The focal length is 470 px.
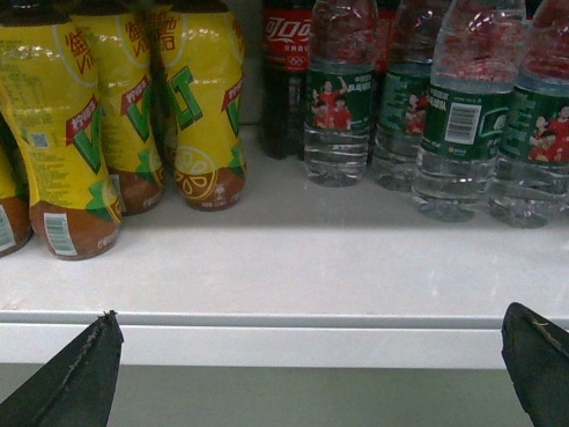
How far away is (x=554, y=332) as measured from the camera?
8.9cm

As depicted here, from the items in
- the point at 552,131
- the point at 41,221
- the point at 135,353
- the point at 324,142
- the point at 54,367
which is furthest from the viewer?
the point at 324,142

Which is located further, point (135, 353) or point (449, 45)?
point (449, 45)

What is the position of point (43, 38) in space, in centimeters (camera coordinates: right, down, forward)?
(-14.8, -10.7, 28.1)

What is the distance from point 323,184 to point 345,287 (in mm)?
170

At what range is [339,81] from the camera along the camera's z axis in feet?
1.404

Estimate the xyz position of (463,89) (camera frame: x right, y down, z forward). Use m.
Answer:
(0.138, -0.096, 0.368)

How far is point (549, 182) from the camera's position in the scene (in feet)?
1.283

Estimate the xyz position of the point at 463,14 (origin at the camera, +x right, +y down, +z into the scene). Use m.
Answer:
(0.132, -0.148, 0.354)

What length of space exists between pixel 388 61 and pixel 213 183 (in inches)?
7.76

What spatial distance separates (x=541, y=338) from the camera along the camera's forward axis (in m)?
0.088

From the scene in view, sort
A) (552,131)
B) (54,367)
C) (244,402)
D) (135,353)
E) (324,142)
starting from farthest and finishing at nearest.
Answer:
(244,402) → (324,142) → (552,131) → (135,353) → (54,367)

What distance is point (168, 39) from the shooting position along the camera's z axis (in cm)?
35.9

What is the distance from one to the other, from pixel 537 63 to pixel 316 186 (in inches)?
8.60

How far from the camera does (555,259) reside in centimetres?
37.5

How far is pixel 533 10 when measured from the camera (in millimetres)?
387

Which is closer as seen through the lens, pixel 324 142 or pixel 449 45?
pixel 449 45

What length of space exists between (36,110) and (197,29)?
0.434 ft

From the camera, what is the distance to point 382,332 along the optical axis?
0.305 m

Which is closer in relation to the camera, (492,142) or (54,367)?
(54,367)

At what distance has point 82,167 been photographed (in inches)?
12.85

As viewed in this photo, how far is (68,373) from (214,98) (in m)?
0.326

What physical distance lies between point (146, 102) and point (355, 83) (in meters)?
0.186
